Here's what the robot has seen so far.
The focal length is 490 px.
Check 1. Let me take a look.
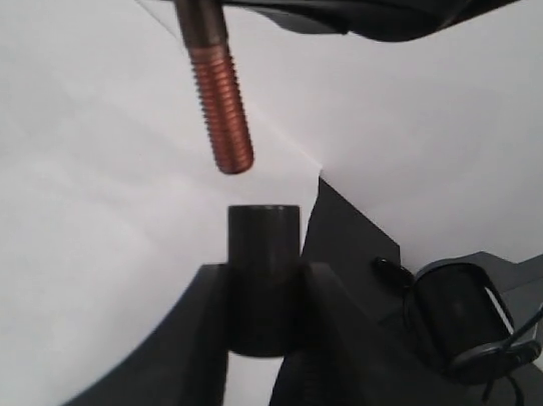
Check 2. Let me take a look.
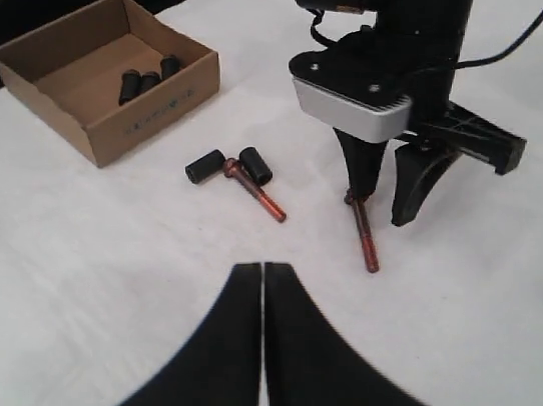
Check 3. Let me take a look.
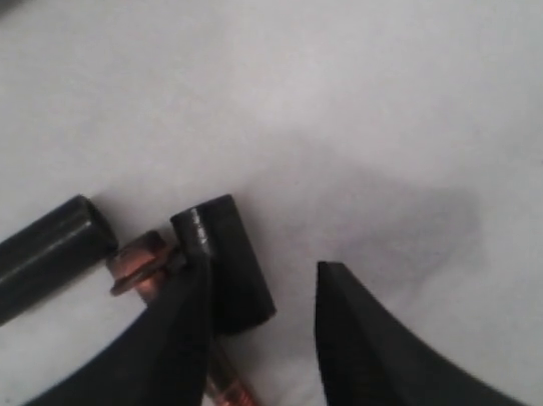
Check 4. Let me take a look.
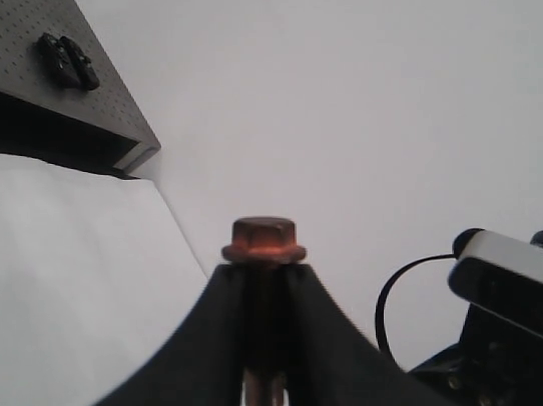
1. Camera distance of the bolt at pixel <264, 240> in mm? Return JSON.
{"answer_mm": 111}
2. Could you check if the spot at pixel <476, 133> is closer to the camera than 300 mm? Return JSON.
{"answer": false}
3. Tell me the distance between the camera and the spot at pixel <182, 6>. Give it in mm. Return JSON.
{"answer_mm": 879}
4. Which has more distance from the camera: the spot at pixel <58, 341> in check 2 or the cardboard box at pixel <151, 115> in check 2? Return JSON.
{"answer": "cardboard box at pixel <151, 115> in check 2"}
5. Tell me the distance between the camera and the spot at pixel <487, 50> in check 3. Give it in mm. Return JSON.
{"answer_mm": 147}
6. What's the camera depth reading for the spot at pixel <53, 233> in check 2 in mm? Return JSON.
{"answer_mm": 394}
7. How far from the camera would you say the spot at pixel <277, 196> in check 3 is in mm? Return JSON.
{"answer_mm": 139}
